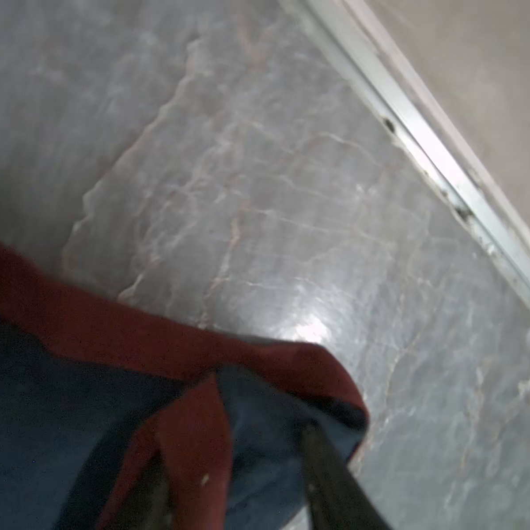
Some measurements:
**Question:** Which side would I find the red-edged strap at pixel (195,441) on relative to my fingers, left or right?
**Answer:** left

